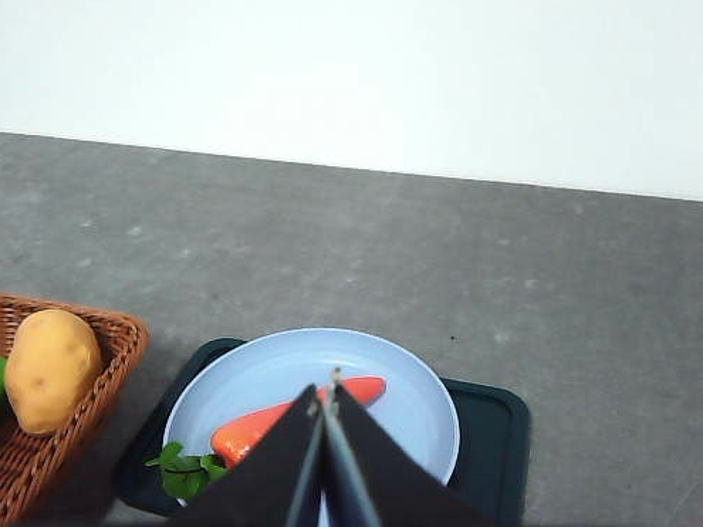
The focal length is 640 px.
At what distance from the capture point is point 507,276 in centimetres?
62.4

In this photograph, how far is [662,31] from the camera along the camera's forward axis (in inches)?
25.66

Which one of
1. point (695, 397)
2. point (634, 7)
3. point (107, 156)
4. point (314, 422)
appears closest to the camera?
point (314, 422)

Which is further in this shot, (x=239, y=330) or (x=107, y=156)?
(x=107, y=156)

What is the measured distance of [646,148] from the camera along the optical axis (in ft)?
2.354

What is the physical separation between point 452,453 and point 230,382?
17.6 cm

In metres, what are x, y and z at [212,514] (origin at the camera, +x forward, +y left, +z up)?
(0.079, 0.017, -0.031)

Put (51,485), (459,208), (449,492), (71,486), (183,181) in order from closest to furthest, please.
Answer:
(449,492) < (51,485) < (71,486) < (459,208) < (183,181)

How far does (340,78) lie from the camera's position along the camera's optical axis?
2.535ft

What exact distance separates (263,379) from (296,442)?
40.2 centimetres

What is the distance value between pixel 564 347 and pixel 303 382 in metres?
0.221

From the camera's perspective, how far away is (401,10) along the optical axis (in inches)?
28.03

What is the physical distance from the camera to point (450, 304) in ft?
1.938

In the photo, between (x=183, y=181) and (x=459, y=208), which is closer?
(x=459, y=208)

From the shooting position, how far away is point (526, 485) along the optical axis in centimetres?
43.0

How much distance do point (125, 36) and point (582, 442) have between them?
2.356ft

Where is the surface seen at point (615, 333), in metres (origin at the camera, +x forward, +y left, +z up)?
(0.553, -0.223, -0.059)

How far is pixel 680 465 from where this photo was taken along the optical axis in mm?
441

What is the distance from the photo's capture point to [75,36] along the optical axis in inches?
33.20

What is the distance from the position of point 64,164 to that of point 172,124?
0.156m

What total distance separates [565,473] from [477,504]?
69 millimetres

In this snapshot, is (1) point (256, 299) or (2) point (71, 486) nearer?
(2) point (71, 486)

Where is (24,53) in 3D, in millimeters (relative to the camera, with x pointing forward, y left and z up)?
(880, 453, 292)
